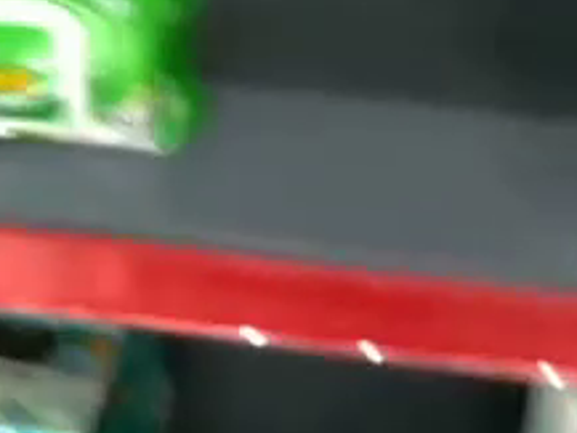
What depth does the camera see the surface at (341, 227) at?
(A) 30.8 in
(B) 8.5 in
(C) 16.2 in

C

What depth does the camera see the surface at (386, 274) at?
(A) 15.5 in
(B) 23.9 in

A

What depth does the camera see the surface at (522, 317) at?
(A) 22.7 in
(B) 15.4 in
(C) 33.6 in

B

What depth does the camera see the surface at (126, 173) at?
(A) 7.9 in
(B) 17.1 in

B

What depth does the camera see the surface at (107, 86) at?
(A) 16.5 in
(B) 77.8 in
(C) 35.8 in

A

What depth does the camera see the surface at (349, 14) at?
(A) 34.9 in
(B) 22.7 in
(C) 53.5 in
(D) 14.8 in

B

